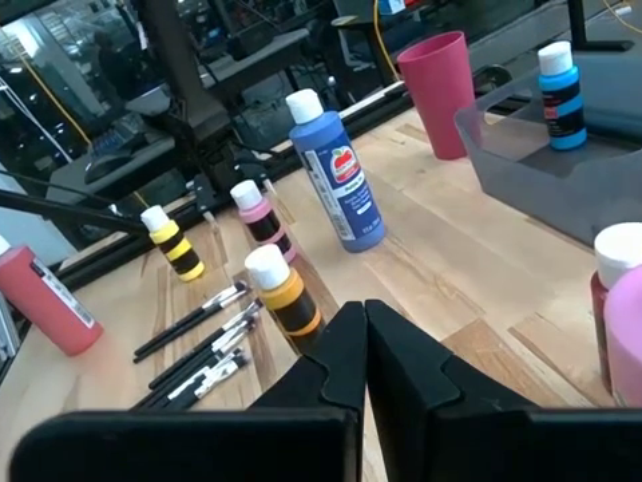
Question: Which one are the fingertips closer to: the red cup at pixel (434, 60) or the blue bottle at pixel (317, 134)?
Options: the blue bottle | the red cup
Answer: the blue bottle

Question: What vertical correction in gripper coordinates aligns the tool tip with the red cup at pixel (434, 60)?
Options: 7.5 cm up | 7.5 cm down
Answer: 7.5 cm up

